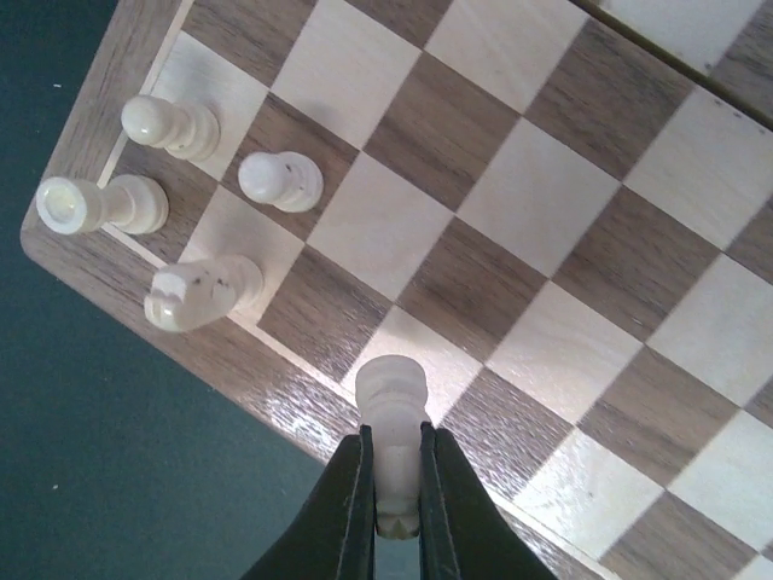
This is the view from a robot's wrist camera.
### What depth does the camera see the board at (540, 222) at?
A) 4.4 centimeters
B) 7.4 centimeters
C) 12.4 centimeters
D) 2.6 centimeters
C

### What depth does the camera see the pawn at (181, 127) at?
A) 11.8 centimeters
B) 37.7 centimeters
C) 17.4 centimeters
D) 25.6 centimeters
A

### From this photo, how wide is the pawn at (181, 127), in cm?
1.1 centimeters

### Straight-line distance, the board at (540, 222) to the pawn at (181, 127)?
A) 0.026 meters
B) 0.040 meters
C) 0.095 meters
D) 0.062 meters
C

